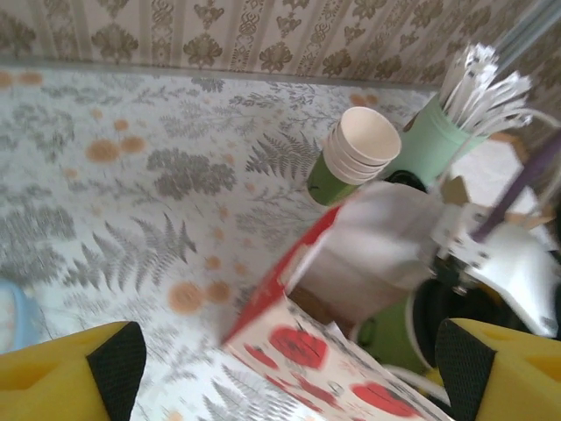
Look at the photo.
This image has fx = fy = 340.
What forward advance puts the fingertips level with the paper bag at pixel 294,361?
The forward distance from the fingertips along the gripper's pointing direction to the paper bag at pixel 294,361 is 13.1 cm.

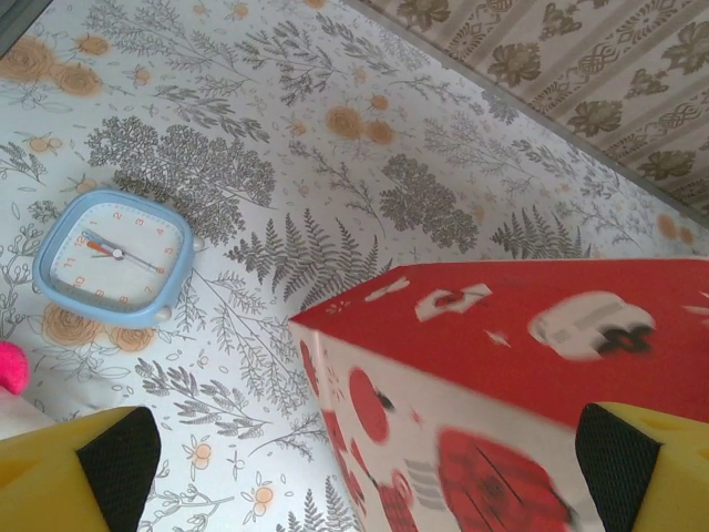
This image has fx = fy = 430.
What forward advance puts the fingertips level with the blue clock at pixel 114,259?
The forward distance from the fingertips along the gripper's pointing direction to the blue clock at pixel 114,259 is 20.8 cm.

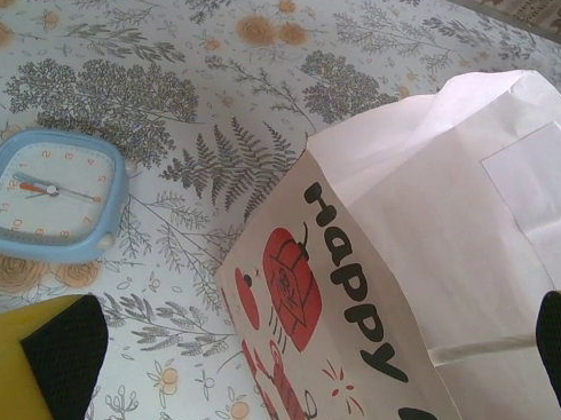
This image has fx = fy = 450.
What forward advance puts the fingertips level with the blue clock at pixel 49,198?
The forward distance from the fingertips along the gripper's pointing direction to the blue clock at pixel 49,198 is 19.8 cm.

